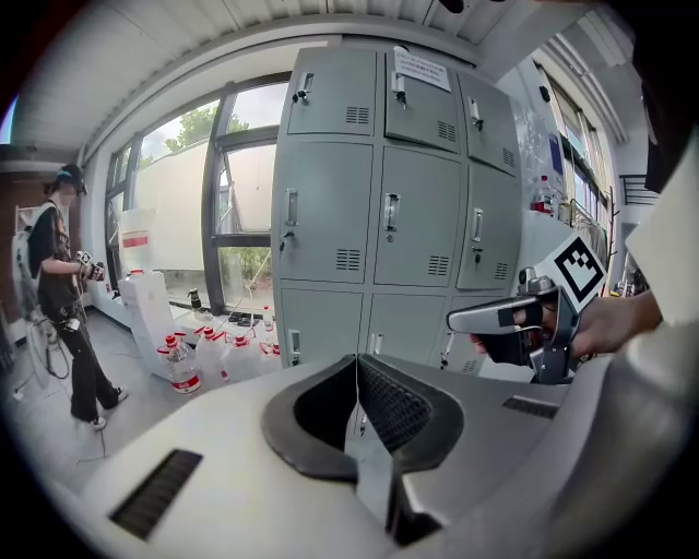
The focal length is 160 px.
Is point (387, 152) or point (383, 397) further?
point (387, 152)

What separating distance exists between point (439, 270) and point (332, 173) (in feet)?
1.464

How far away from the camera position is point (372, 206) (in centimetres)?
45.0

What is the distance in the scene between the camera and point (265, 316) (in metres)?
1.147

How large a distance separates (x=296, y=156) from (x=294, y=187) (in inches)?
3.72

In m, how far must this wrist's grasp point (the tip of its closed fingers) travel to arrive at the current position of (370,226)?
0.411

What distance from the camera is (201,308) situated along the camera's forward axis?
126.1cm

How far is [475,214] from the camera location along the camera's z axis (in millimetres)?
449

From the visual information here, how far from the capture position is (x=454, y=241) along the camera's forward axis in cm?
47.9

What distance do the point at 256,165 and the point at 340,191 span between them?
111.6 centimetres

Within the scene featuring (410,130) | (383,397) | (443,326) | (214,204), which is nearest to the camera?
(383,397)

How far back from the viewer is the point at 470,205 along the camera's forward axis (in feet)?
1.455

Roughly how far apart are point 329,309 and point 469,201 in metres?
0.582

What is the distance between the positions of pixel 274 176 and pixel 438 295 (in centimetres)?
64.6

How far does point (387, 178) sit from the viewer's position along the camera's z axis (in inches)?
16.87

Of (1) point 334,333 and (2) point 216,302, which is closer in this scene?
(1) point 334,333

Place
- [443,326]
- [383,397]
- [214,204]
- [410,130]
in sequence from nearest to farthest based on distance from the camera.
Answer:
[383,397] < [410,130] < [443,326] < [214,204]

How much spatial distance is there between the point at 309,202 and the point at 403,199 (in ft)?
0.896

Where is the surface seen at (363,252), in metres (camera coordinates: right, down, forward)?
(0.037, -0.073, 0.484)

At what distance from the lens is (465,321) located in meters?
0.166

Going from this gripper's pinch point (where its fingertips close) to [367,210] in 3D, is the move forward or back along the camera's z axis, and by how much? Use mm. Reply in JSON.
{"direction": "forward", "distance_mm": 342}

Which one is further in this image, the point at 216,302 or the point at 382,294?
the point at 216,302

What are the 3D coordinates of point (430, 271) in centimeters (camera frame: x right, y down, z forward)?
(25.9, -1.9, 50.2)

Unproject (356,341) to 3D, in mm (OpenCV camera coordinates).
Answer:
(21, 227, 560)

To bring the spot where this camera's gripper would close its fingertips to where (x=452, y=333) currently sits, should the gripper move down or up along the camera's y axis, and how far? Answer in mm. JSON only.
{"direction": "down", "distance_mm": 165}

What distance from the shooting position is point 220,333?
88.3cm

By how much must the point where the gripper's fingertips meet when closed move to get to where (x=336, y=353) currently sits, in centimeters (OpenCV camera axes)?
(-5.9, 22.6, 46.2)
